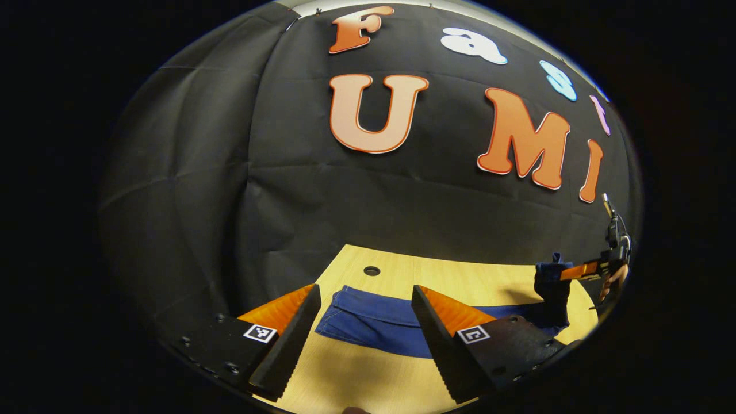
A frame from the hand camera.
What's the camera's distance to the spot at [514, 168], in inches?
17.4 inches
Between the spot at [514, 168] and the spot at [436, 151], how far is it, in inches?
11.0 inches
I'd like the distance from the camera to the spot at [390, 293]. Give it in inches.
20.1 inches
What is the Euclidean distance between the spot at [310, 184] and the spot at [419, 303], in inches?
23.4 inches
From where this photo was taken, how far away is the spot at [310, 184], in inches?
24.9 inches
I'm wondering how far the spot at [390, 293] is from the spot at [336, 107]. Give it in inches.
27.5 inches
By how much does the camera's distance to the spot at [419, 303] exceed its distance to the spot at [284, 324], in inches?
1.7 inches
